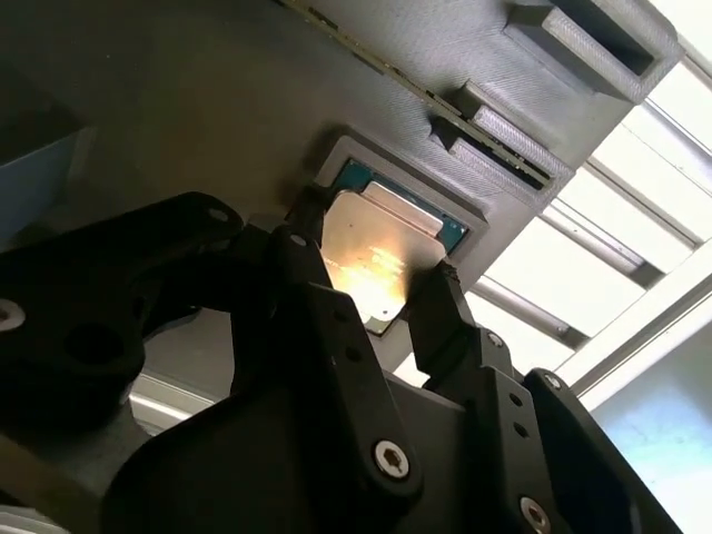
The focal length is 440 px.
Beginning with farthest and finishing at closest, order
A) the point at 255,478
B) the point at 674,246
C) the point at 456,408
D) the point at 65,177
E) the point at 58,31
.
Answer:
the point at 674,246 > the point at 65,177 > the point at 58,31 > the point at 456,408 > the point at 255,478

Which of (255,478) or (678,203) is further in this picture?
(678,203)

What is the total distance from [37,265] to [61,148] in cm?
8.1

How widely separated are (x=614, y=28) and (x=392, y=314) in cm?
10.4

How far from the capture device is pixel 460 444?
3.26 inches

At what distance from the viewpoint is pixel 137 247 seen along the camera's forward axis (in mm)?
84

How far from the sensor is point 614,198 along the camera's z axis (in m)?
0.162

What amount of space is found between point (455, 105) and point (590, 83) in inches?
1.52

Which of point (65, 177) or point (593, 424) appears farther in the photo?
point (65, 177)

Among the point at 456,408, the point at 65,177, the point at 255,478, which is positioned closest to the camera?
the point at 255,478

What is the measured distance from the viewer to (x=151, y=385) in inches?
8.15

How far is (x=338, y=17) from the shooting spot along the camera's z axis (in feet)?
0.406

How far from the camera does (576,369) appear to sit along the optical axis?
0.678ft

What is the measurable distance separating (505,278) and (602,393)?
0.288ft

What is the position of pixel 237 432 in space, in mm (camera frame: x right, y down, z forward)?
(-18, 25, 66)

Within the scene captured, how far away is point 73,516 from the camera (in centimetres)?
5.4

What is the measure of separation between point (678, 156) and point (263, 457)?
0.557 ft

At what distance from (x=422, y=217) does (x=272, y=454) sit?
0.095m

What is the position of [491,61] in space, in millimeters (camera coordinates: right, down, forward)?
(40, -61, 130)

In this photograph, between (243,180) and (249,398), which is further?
(243,180)

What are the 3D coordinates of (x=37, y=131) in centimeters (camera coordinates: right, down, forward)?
(-9.2, -3.9, 12.6)

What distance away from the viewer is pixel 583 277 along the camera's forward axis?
0.180m

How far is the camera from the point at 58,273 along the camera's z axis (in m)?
0.070
